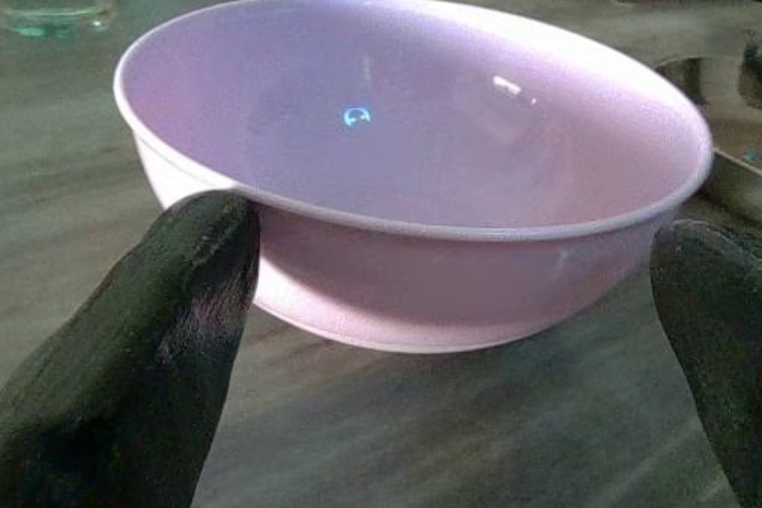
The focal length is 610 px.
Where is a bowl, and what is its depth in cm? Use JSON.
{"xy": [457, 169], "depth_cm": 19.8}
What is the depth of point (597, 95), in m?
0.186
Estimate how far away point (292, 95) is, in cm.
18.9
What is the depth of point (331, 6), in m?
0.196
